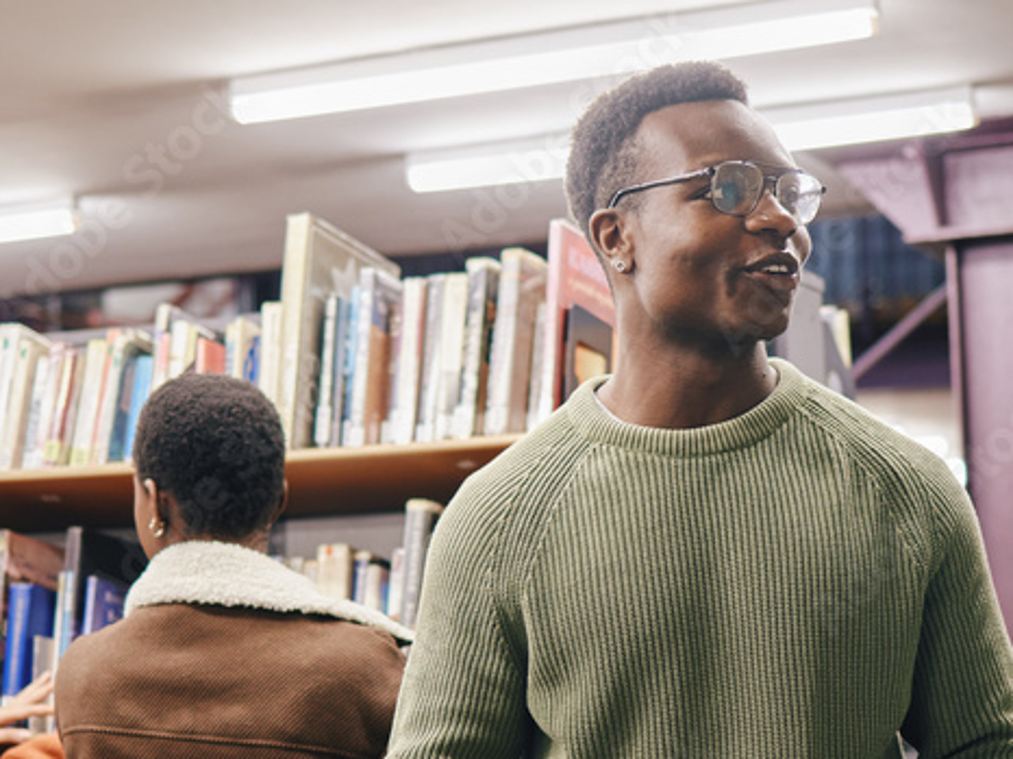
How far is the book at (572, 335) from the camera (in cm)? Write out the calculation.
Edges: (561, 218), (539, 424)
Real size ≈ 38.6 cm
Apparent size = √((561 − 539)² + (424 − 218)²) = 207 px
Focal length ≈ 1610 px
Distance = focal length × real size ÷ apparent size = 1610 × 38.6 ÷ 207 = 300.2 cm
